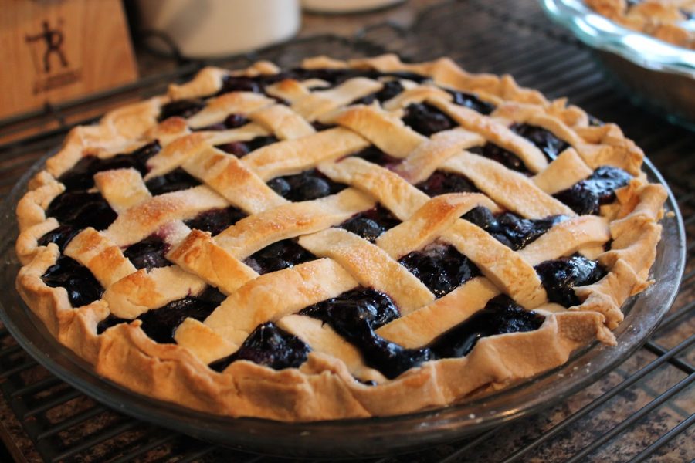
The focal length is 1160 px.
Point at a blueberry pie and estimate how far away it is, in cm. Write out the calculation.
Position in the image: (336, 236)
Endpoints: (21, 255), (660, 217)
Size in the image = √((660 - 21)² + (255 - 217)²) = 640 px
Physical size ≈ 24.5 cm
Distance = focal length × physical size / size in the image = 1160 × 24.5 / 640 = 44.4 cm
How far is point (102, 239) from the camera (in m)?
0.45
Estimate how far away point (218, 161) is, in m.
0.48
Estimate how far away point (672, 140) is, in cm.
60.2
